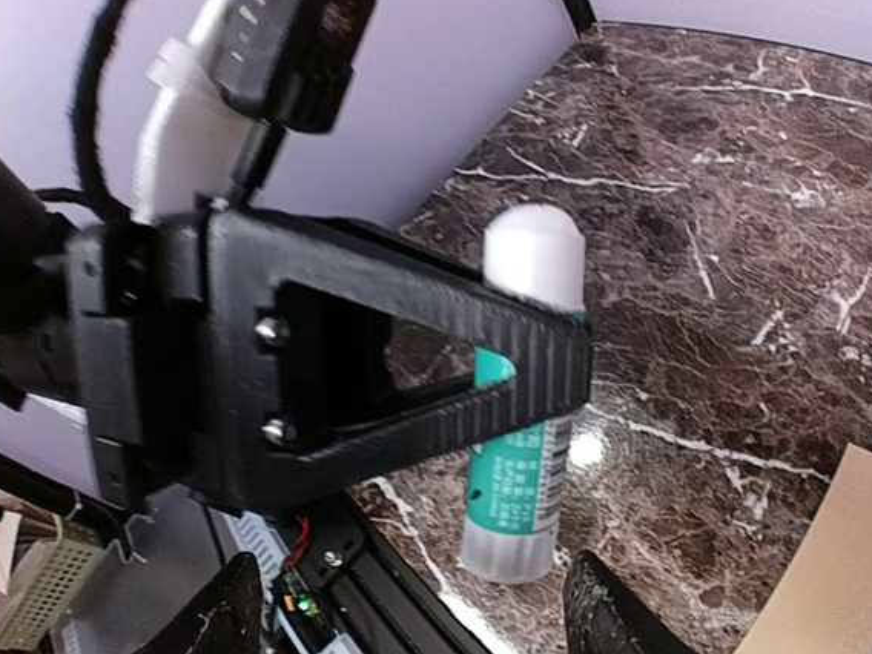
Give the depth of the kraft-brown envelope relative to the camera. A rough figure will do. approx. 9 inches
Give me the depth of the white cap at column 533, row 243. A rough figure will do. approx. 4 inches
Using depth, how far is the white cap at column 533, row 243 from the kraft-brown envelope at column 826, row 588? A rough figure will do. approx. 13 inches
